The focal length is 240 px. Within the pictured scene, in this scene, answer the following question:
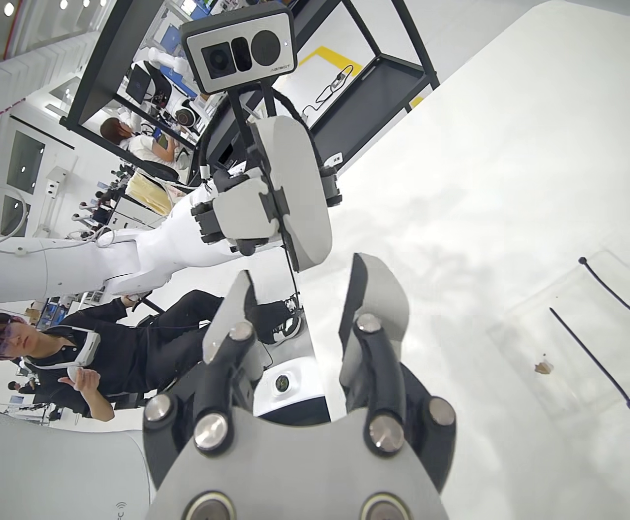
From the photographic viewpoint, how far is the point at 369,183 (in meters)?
0.415

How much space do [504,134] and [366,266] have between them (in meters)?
0.339

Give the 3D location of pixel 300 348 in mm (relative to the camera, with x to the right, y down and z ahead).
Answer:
(-26, 394, 1020)

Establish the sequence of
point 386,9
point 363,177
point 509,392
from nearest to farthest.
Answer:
point 509,392 < point 363,177 < point 386,9

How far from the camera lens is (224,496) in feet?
0.161

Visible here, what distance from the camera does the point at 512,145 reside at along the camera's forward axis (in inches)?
10.79

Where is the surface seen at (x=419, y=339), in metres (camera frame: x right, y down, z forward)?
(0.133, 0.098, 0.276)

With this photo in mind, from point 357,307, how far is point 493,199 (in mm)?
287

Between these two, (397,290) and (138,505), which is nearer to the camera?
(397,290)

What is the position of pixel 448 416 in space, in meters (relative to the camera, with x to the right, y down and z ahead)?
(0.038, 0.043, 0.061)

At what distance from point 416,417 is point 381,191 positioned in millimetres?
371

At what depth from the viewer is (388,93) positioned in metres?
0.782

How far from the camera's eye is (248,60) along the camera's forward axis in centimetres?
14.6

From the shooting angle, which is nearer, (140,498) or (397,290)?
(397,290)

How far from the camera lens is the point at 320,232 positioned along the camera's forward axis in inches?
4.08

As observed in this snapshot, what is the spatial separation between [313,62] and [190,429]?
9.293ft

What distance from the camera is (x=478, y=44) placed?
1134 millimetres

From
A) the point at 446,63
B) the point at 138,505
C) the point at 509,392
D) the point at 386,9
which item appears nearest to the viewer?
the point at 509,392

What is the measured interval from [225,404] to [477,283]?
0.284m

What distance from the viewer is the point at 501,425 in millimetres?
201

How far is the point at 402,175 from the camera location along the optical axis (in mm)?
372

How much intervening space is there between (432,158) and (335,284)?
246mm

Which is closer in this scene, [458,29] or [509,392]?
[509,392]
